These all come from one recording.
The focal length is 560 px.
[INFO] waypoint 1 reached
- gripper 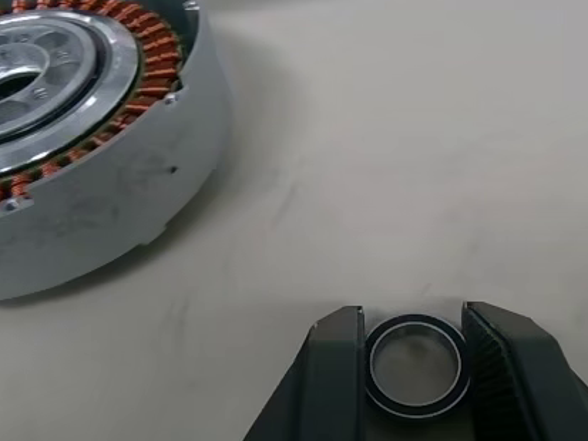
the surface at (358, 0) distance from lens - 17.3 cm.
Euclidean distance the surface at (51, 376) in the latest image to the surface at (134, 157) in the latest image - 4.4 cm.
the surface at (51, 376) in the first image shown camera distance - 10.8 cm.
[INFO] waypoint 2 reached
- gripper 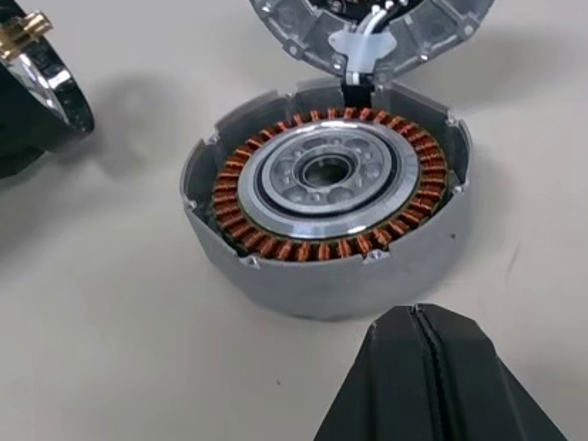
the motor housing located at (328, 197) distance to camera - 17.7 cm.
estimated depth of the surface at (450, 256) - 17.0 cm.
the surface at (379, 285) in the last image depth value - 16.0 cm.
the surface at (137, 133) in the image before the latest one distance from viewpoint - 10.7 cm.
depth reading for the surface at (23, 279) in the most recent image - 21.4 cm.
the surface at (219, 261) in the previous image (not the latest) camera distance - 11.9 cm.
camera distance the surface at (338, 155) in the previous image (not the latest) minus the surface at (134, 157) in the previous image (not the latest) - 2.5 cm.
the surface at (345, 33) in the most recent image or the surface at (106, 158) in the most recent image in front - The surface at (345, 33) in the most recent image.
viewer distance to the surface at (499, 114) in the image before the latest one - 13.4 cm.
